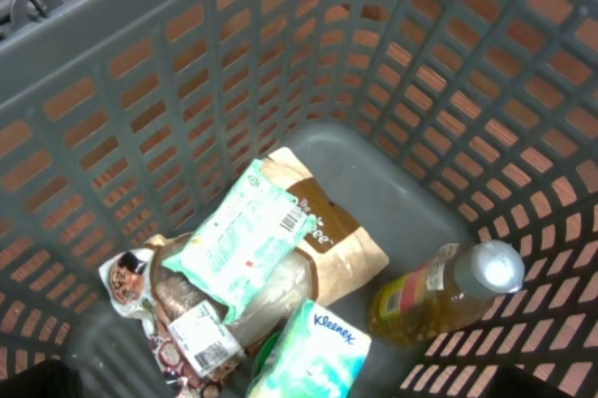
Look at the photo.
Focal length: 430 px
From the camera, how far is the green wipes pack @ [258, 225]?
Somewhere near 35.2 cm.

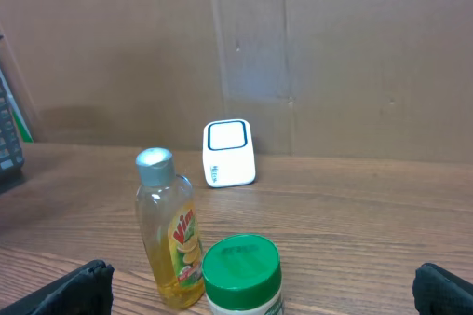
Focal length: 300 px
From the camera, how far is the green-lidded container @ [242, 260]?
Somewhere near 25.1 cm.

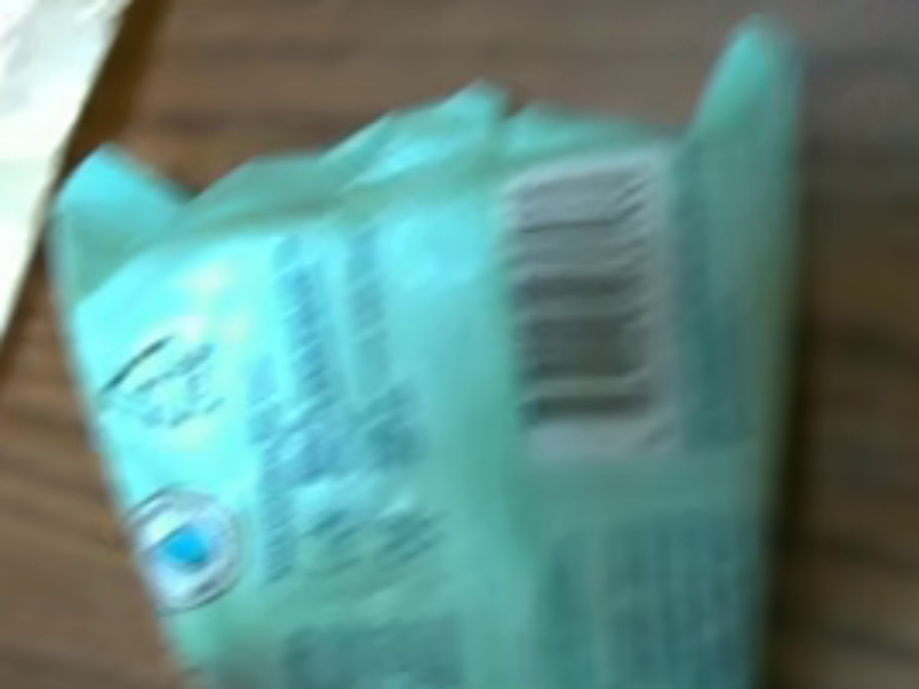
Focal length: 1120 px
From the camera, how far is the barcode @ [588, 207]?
Somewhere near 10.0 cm.

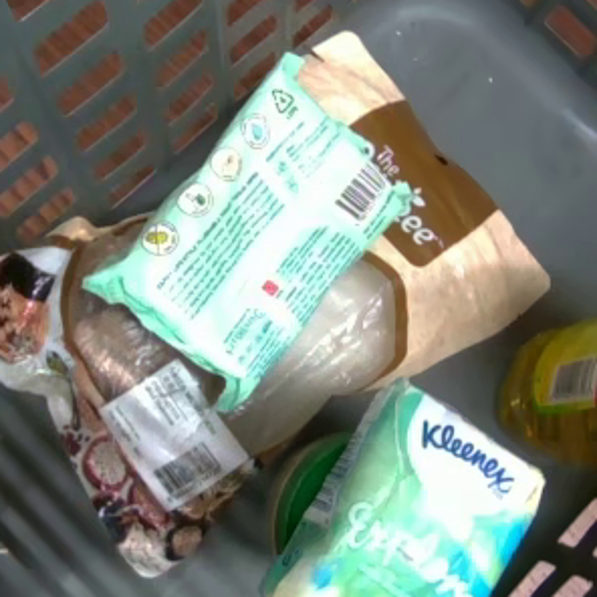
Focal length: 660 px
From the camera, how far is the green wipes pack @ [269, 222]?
Somewhere near 24.9 cm.

